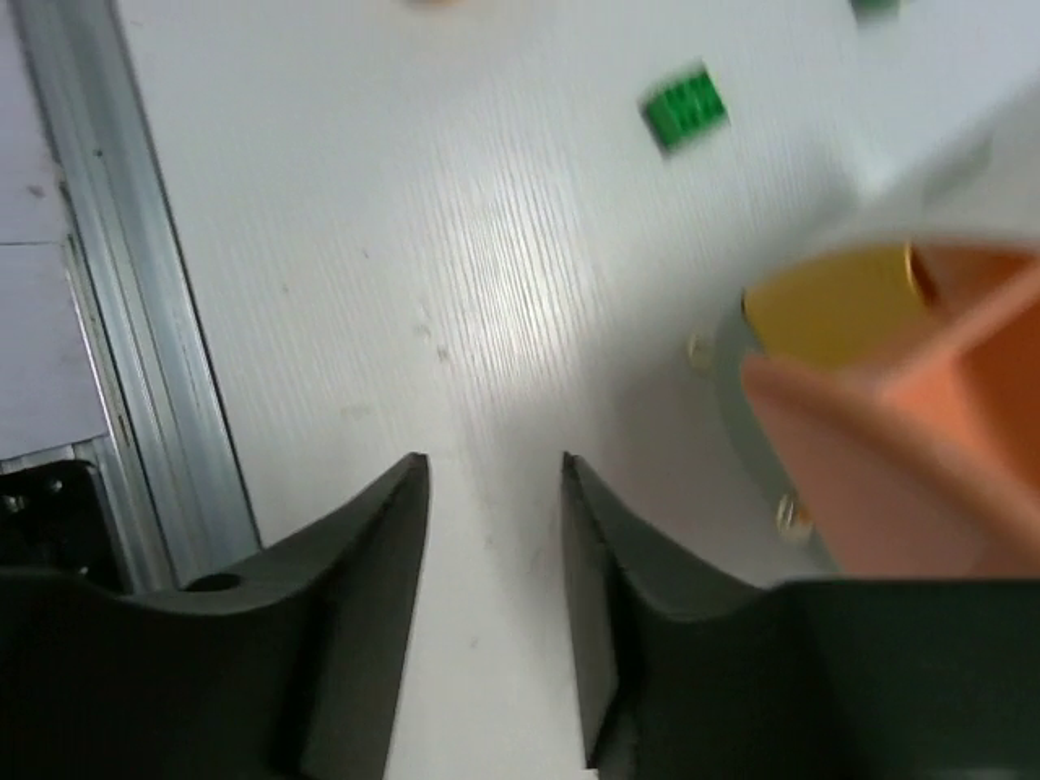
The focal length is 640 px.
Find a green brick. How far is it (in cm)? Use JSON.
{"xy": [684, 106], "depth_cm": 33.3}
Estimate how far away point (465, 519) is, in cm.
32.5
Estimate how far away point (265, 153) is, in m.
0.305
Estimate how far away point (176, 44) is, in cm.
29.7
